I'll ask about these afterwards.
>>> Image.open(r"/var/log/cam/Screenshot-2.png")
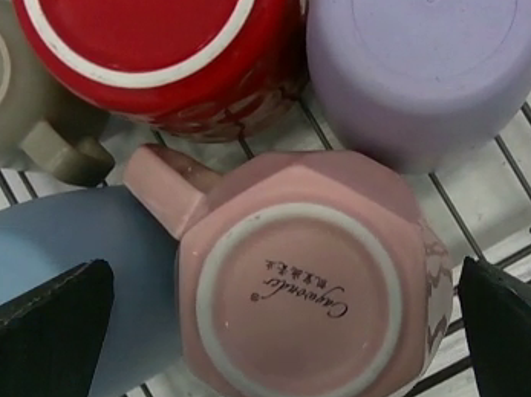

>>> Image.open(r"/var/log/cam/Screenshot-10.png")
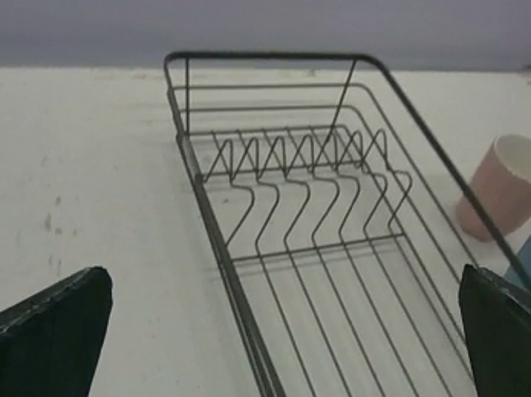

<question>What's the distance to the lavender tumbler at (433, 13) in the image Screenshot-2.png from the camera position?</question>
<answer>Around 13.1 cm.</answer>
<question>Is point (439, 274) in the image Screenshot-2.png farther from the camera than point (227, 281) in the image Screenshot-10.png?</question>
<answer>No.</answer>
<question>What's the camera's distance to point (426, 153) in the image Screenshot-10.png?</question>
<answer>Around 76.5 cm.</answer>
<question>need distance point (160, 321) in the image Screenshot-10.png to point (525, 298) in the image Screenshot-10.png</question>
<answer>Around 44.2 cm.</answer>
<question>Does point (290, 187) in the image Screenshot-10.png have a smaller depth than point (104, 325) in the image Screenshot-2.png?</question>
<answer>No.</answer>
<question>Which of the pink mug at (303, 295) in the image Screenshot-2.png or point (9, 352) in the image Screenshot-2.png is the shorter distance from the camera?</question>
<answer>Point (9, 352) in the image Screenshot-2.png.</answer>
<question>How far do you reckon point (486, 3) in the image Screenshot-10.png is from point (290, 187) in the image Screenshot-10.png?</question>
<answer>Around 48.0 cm.</answer>
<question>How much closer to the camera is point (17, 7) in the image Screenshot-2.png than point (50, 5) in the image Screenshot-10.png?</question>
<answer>52.6 cm.</answer>
